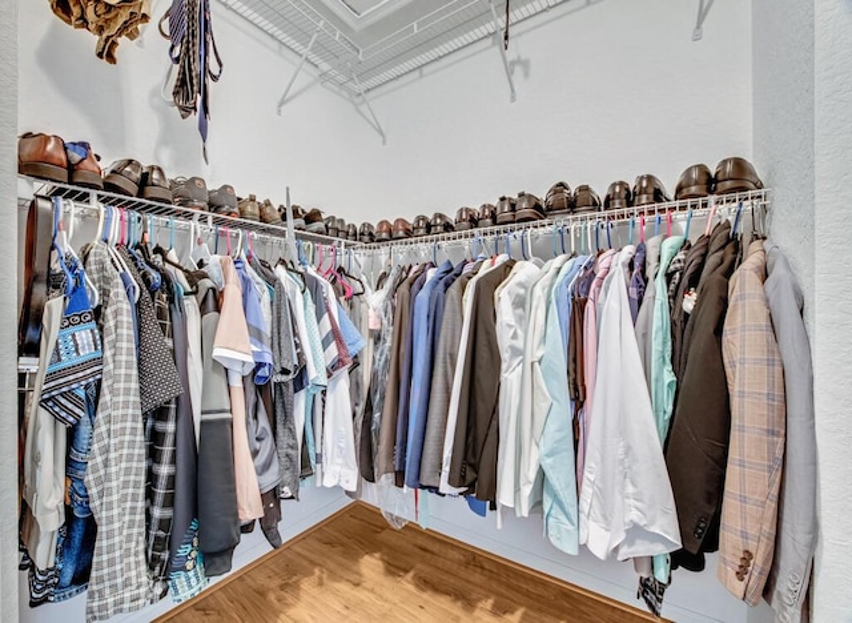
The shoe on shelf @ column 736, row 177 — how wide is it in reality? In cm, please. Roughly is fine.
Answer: Somewhere near 12 cm.
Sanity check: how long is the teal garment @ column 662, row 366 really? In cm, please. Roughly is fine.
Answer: Roughly 82 cm at its longest.
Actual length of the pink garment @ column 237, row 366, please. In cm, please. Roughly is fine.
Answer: Around 69 cm, longest side.
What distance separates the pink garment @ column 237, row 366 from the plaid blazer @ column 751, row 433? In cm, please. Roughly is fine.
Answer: The distance is about 117 cm.
